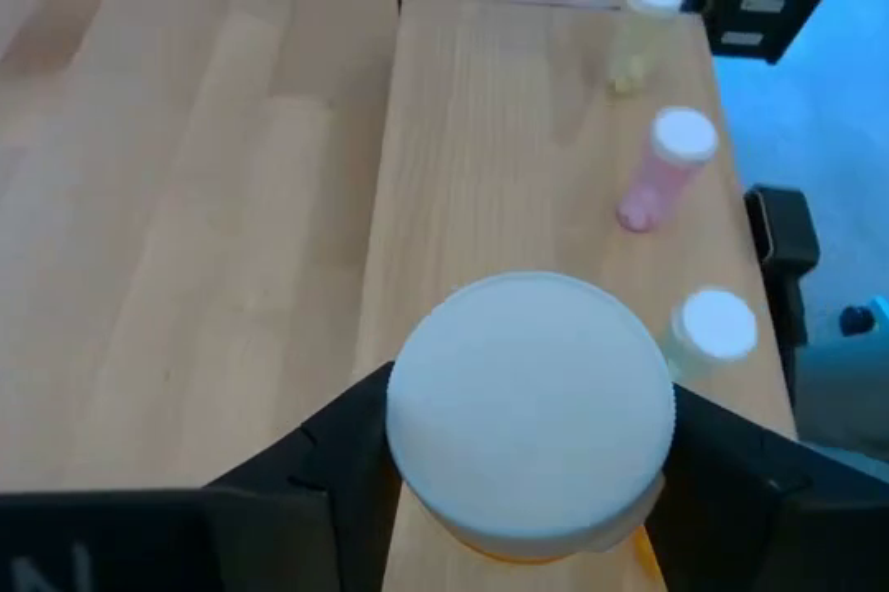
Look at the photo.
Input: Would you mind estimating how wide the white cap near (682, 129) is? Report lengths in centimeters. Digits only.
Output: 2.7
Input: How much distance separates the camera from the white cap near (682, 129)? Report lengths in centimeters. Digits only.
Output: 22.3
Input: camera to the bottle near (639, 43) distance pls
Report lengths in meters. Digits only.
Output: 0.283
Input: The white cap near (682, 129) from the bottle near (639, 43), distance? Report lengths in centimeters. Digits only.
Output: 8.9
